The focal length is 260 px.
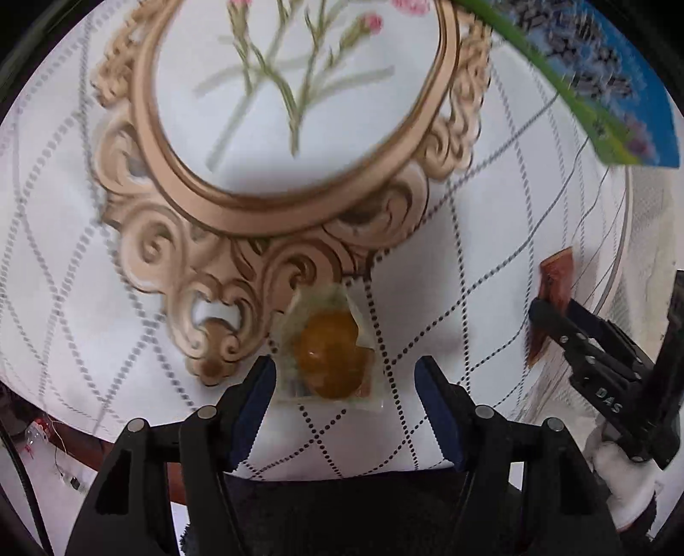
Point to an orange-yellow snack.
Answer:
(331, 355)

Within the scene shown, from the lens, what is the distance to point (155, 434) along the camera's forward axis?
2.07 inches

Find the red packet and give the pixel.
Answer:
(553, 291)

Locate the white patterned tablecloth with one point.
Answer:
[478,239]
